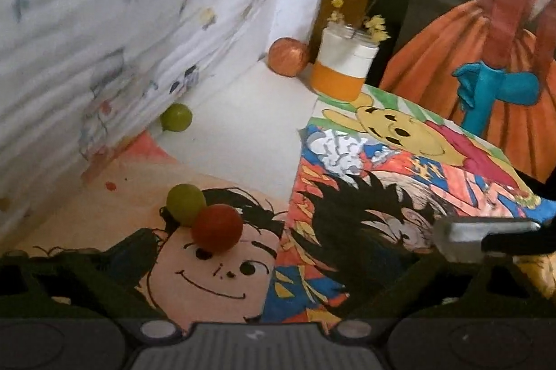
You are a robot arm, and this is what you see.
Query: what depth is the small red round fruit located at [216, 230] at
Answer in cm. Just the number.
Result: 18.5
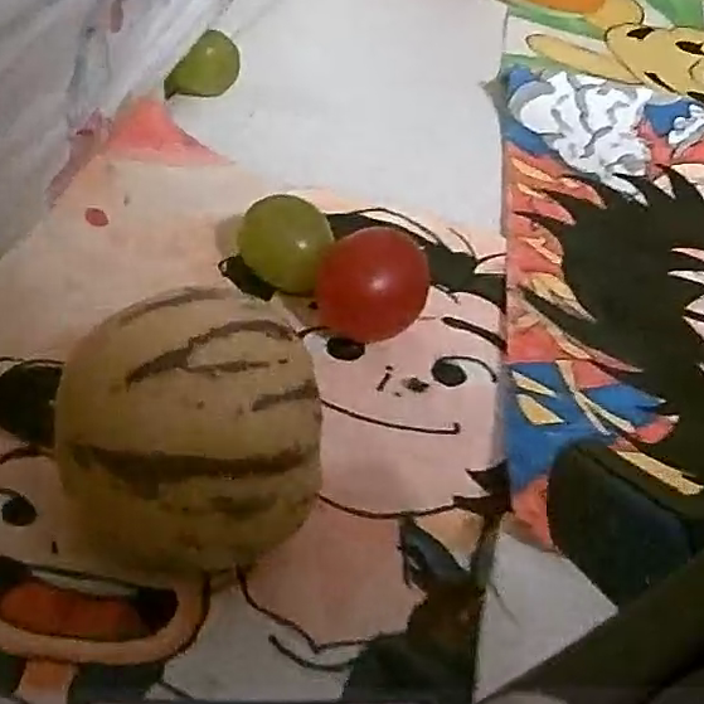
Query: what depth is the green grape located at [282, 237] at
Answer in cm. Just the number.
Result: 24.4
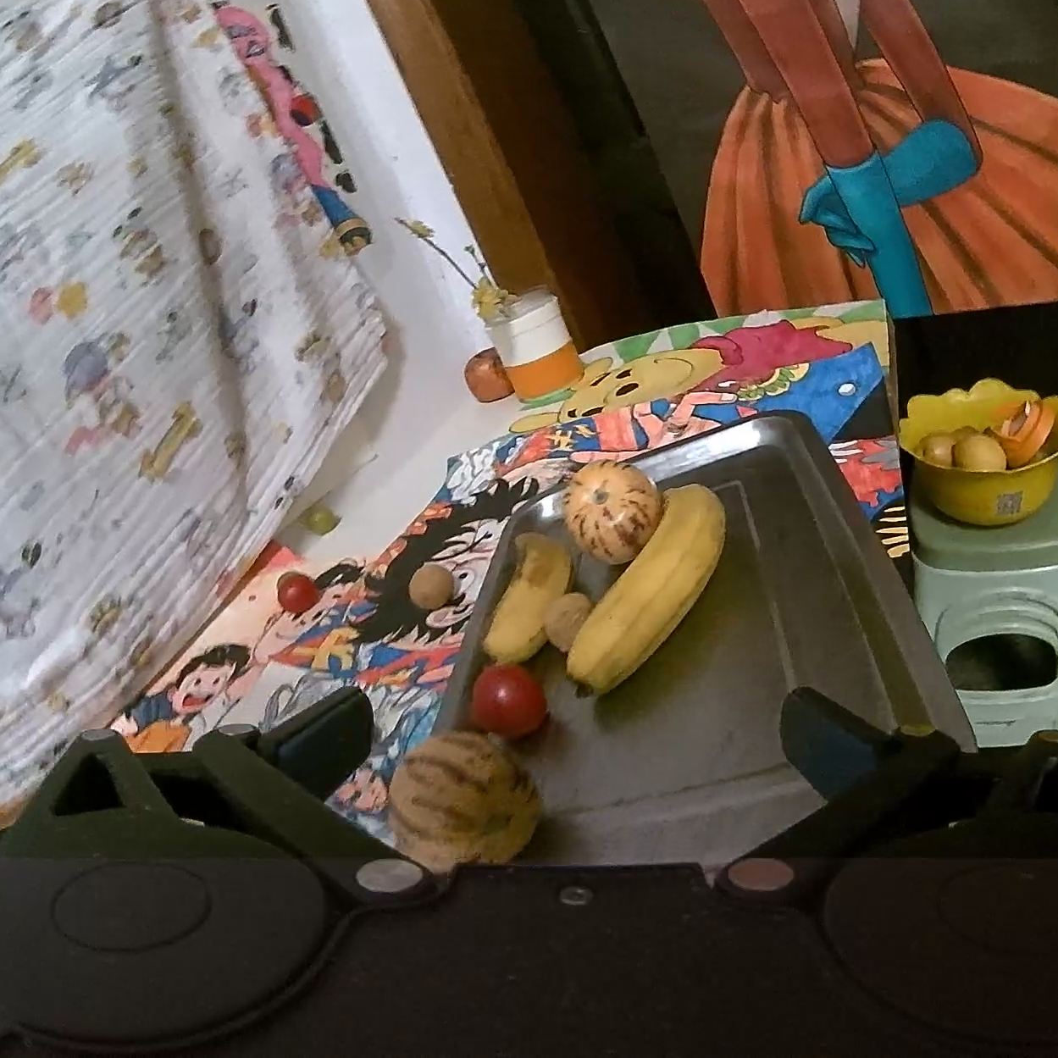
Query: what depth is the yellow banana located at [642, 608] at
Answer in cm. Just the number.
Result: 25.6
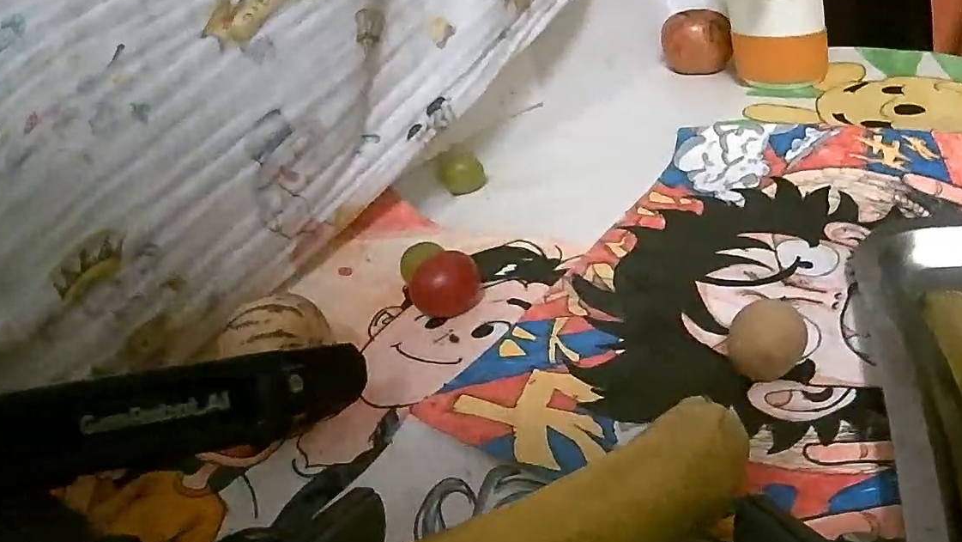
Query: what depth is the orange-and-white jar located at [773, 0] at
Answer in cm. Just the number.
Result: 40.8
